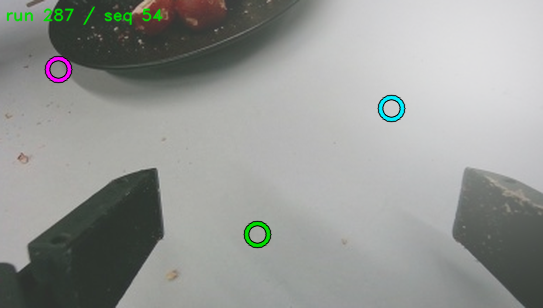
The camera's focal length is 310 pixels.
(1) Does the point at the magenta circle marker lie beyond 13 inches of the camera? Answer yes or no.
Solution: no
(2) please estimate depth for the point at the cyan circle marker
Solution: about 5.8 inches
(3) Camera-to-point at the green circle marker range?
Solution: about 4.9 inches
